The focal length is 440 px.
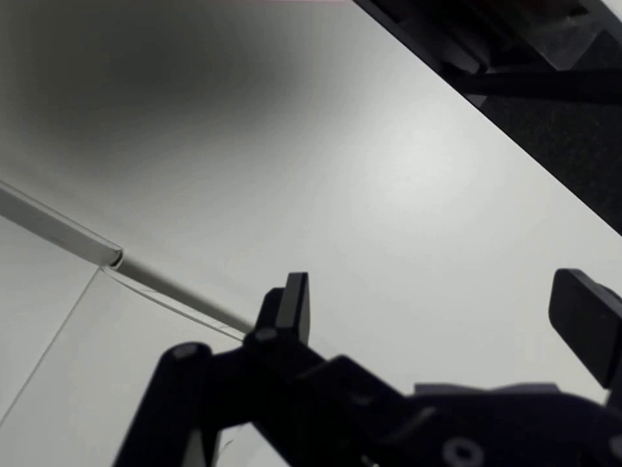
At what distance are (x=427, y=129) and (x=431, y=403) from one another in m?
0.32

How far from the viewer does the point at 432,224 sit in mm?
394

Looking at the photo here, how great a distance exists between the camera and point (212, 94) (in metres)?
0.35

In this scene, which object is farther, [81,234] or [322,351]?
[322,351]

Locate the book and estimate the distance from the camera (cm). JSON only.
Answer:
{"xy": [122, 344], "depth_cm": 38.0}

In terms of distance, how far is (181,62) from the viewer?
1.128 ft

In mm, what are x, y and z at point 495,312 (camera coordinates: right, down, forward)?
(183, 78, 425)

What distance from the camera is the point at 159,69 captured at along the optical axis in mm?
344

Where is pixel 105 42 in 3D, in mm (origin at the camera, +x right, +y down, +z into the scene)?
(-150, -140, 338)

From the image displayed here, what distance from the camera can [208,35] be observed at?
0.34 metres

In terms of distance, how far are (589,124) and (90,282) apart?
1262 millimetres

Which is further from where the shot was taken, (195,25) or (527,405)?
(195,25)

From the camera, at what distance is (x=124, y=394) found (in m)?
0.40

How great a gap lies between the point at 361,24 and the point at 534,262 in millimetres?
267

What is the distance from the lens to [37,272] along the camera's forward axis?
0.37 metres

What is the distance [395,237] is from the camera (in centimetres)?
39.6

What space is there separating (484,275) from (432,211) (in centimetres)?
8.6

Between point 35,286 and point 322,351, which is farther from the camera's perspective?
point 322,351
